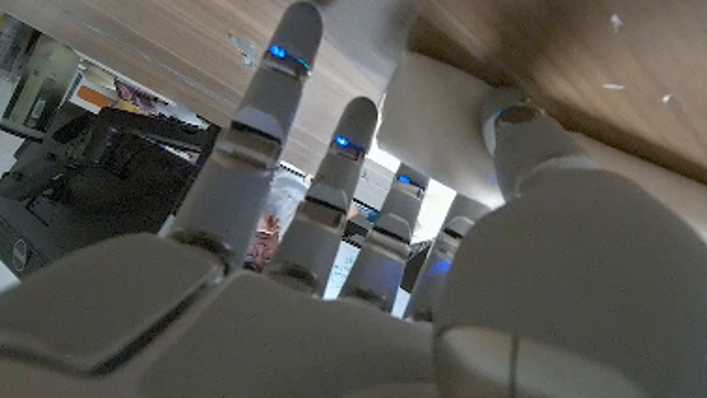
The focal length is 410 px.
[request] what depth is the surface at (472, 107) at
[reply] Around 0.129m.
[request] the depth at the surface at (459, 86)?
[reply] Its depth is about 0.130m.
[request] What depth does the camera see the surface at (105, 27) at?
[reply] Depth: 0.391m.
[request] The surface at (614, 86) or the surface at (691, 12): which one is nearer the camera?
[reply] It looks like the surface at (691, 12) is nearer.
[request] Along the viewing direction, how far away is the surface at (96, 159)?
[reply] Looks like 0.848m.
